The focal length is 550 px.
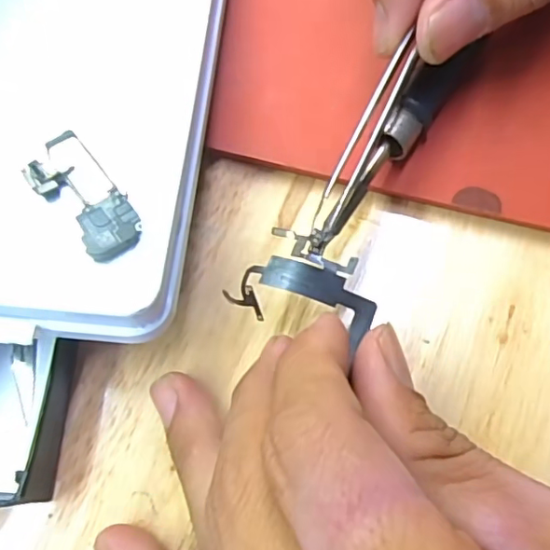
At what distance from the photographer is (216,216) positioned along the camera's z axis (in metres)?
0.17

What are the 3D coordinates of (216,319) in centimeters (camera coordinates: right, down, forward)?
(-1.7, 1.3, 15.9)

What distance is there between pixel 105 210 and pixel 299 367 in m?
0.07

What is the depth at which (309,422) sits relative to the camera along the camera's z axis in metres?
0.09

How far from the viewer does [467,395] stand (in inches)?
5.74

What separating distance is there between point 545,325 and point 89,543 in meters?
0.13

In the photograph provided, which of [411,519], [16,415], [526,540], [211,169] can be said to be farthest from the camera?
[211,169]

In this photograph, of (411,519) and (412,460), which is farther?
(412,460)

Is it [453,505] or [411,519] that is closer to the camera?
[411,519]

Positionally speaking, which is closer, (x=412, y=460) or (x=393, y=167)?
(x=412, y=460)

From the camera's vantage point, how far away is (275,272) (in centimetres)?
14.2

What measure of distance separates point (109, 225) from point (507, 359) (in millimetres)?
112

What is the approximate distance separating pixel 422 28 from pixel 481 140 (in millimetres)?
43

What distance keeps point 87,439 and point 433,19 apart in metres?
0.14

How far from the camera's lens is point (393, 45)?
5.70 inches

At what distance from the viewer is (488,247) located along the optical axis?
0.526 ft

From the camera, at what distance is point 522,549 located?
94 mm

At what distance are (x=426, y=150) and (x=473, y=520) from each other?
4.12 inches

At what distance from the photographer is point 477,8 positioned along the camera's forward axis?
0.448ft

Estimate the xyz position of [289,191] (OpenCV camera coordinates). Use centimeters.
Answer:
(0.5, -2.6, 17.1)

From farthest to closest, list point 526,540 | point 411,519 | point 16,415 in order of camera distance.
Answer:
point 16,415
point 526,540
point 411,519

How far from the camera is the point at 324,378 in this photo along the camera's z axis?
3.90 inches

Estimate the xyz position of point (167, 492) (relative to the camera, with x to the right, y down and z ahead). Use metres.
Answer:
(-0.028, 0.057, 0.144)
